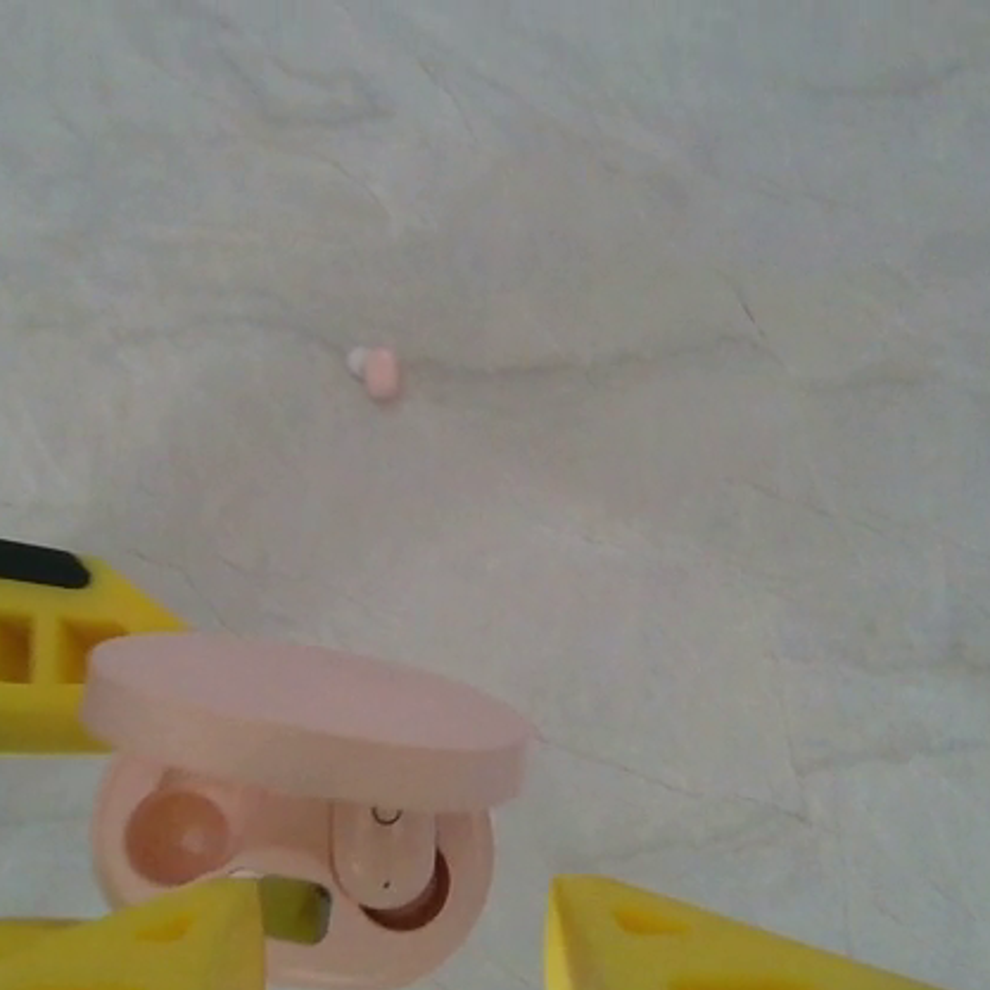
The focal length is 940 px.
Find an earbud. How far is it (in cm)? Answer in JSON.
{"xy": [383, 848], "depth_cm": 13.0}
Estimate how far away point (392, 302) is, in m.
0.412
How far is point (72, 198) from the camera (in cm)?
45.9
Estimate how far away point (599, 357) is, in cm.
38.8
